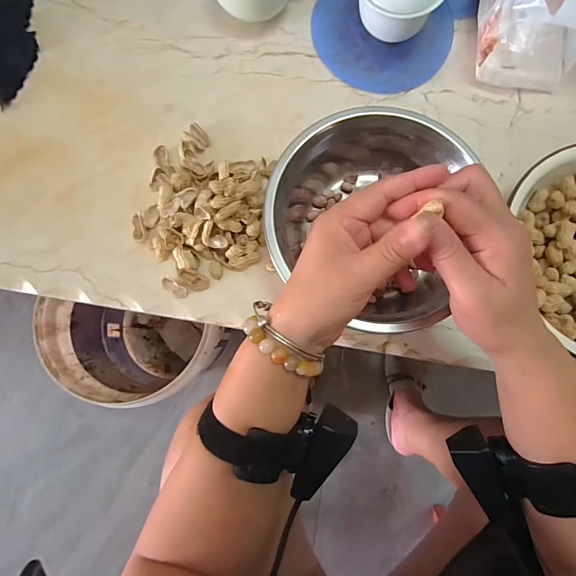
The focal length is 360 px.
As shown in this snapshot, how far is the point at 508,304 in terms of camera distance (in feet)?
0.627

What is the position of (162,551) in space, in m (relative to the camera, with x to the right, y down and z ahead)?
(-0.082, 0.178, 0.252)

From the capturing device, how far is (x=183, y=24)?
0.405 m

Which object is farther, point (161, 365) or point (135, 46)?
point (161, 365)

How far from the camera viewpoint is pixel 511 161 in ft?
1.173

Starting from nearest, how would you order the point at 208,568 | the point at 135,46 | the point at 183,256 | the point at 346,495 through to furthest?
the point at 208,568 < the point at 183,256 < the point at 135,46 < the point at 346,495

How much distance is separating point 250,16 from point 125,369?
0.618m

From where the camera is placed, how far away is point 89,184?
0.380 meters

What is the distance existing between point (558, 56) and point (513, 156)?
0.102 meters

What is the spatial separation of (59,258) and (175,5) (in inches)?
11.86

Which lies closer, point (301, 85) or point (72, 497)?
point (301, 85)

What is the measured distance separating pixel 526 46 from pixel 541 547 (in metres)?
0.440

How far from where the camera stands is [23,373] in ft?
2.705

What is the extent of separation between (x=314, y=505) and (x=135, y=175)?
705mm

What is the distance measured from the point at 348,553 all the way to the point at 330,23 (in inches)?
35.43

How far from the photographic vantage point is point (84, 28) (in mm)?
409

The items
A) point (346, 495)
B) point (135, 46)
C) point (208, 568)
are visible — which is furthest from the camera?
point (346, 495)

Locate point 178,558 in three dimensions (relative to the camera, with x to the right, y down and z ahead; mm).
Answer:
(-71, 182, 250)

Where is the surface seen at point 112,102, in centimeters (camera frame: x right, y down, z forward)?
(-17.9, -19.4, 39.7)

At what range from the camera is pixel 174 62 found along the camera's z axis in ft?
1.304

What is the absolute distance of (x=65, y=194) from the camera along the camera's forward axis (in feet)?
1.245

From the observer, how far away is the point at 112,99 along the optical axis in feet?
1.304
